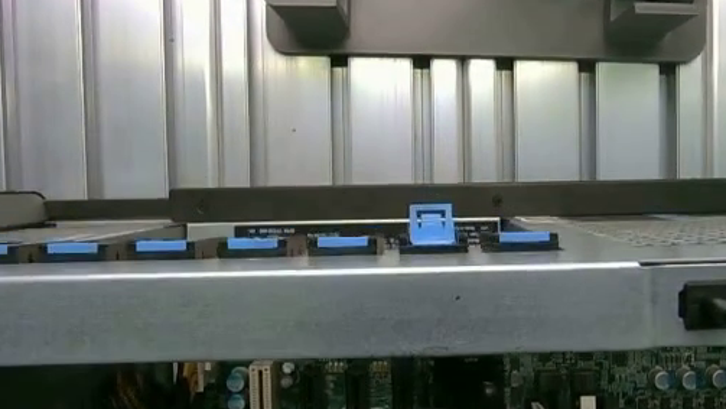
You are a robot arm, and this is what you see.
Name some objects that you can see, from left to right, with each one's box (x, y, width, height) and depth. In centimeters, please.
blue plastic clip: [46, 241, 54, 15]; 12.6 cm
blue plastic clip: [134, 240, 54, 13]; 12.6 cm
blue plastic clip: [227, 237, 52, 13]; 12.7 cm
blue plastic clip: [316, 236, 53, 13]; 12.8 cm
blue plastic clip: [408, 204, 48, 42]; 14.0 cm
blue plastic clip: [498, 231, 53, 13]; 12.8 cm

